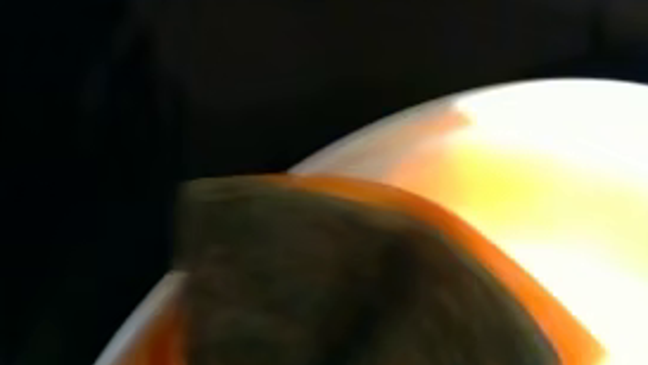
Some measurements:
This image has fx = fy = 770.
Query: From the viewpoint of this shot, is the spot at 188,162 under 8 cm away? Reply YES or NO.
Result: NO.
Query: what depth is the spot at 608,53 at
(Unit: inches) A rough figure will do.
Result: Around 6 in.
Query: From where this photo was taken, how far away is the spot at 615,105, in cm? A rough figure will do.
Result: Around 13 cm.
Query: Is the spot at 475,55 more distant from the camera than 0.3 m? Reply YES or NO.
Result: NO.
